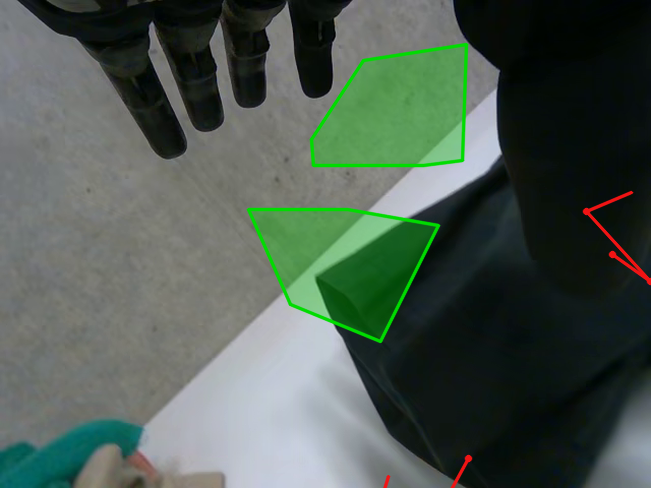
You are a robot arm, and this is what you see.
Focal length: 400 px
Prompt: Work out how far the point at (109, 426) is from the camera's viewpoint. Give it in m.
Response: Around 0.332 m.

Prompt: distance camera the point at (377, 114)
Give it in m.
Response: Around 0.763 m.

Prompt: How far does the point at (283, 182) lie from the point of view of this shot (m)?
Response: Around 0.694 m.

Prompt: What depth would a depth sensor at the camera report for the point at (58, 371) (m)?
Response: Around 0.569 m.

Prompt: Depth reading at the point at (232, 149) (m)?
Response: Around 0.662 m.

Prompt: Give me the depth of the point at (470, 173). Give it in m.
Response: Around 0.524 m.

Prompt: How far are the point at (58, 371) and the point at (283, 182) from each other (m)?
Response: Around 0.444 m.

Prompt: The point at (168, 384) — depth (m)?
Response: Around 0.623 m.

